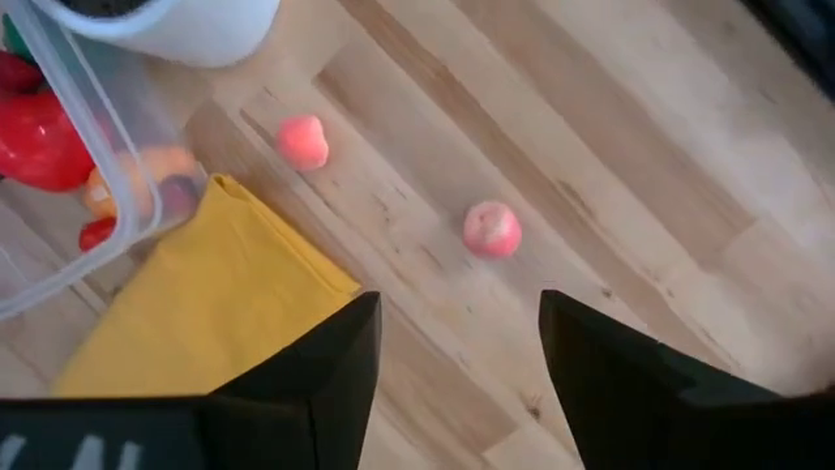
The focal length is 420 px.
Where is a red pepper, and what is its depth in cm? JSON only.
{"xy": [45, 157], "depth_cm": 23.4}
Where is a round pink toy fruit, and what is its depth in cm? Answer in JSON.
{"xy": [491, 222], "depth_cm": 22.4}
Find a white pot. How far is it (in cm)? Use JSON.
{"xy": [204, 33], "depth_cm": 21.2}
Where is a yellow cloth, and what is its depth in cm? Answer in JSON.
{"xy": [236, 287], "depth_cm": 27.5}
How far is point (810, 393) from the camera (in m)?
0.243
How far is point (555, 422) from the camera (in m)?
0.272
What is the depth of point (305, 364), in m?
0.067
